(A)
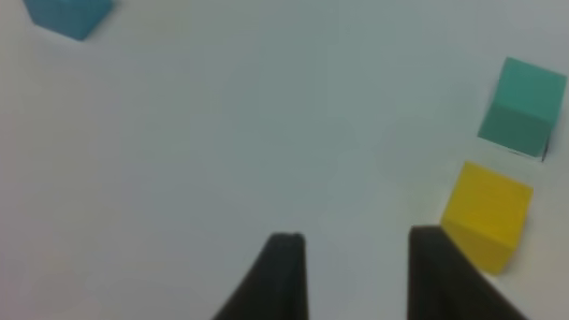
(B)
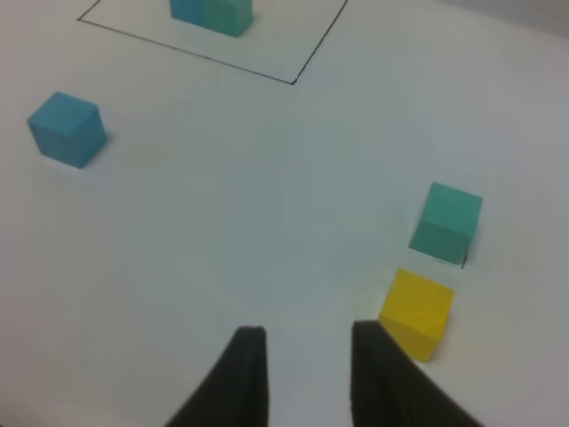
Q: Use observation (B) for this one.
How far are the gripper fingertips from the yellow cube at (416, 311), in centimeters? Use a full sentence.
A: The gap from the gripper tips to the yellow cube at (416, 311) is around 25.7cm.
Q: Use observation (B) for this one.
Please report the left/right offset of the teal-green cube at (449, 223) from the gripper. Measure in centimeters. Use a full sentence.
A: The left/right displacement of the teal-green cube at (449, 223) relative to the tool tip is 12.7cm to the right.
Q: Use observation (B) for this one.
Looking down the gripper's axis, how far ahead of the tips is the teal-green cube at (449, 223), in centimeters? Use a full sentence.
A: The fingertips would draw even with the teal-green cube at (449, 223) after a forward move of 26.9cm.
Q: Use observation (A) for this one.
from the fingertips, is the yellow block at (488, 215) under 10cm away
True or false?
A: false
